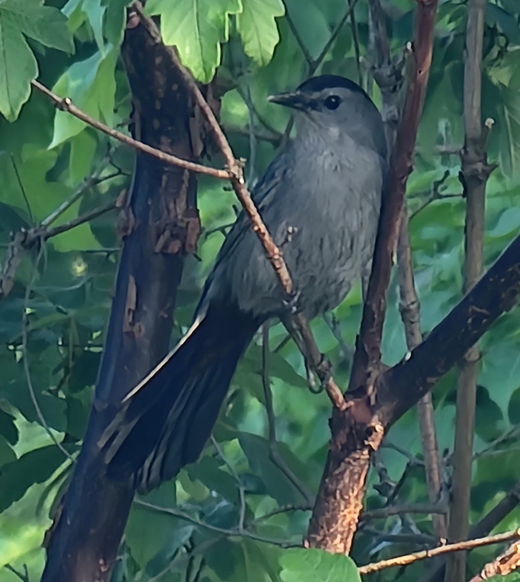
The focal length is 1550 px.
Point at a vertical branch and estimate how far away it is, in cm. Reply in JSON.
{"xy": [411, 343], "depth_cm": 70.5}
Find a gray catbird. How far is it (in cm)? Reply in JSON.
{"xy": [250, 287], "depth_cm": 81.2}
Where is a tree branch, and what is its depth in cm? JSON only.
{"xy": [252, 214], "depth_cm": 59.0}
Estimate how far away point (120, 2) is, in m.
0.588
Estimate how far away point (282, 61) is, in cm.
76.3
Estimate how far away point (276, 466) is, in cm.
74.5
